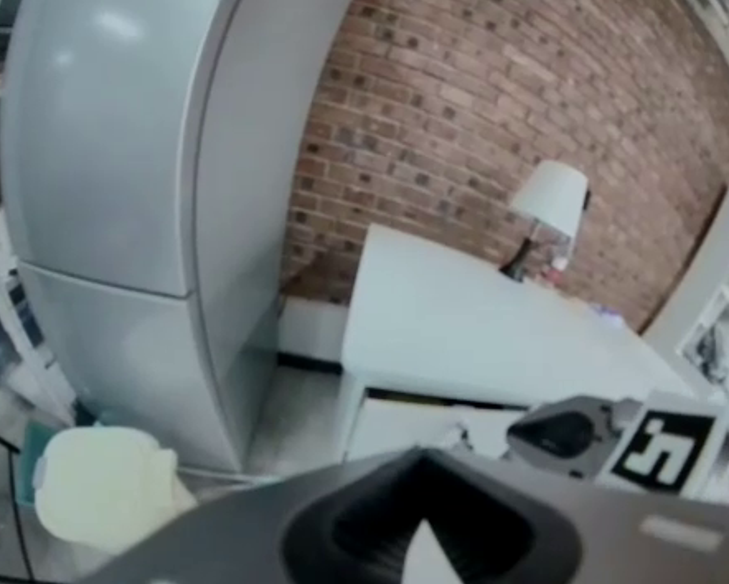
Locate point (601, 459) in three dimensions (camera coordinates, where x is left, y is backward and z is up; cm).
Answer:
(-17.4, -10.7, -12.5)

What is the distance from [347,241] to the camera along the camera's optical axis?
893 mm

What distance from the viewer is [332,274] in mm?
955

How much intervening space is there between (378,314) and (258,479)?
69.9cm

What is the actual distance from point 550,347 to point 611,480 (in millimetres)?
334

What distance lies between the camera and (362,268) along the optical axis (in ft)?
1.39

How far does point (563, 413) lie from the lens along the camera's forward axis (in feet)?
0.54

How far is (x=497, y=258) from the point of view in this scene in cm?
88.2

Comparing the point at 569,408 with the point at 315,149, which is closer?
the point at 569,408

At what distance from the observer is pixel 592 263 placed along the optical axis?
844 mm

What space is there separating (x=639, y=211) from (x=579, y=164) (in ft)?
1.47

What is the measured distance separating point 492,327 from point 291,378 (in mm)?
963

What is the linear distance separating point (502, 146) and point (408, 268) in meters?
0.61

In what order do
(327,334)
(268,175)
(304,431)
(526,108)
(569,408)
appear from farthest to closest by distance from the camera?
(327,334) > (304,431) > (526,108) > (268,175) > (569,408)

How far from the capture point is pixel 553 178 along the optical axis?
1.662 ft

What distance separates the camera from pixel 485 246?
0.87 meters

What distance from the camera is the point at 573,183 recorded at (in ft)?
1.58

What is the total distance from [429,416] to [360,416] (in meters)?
0.10

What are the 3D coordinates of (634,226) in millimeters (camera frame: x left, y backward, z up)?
(-1212, -738, 362)

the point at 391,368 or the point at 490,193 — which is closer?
the point at 391,368

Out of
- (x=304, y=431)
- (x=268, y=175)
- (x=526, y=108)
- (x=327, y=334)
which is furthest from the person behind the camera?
(x=327, y=334)

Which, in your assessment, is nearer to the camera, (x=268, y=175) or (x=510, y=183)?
(x=268, y=175)

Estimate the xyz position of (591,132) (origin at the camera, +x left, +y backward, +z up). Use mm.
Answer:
(-787, -616, 636)
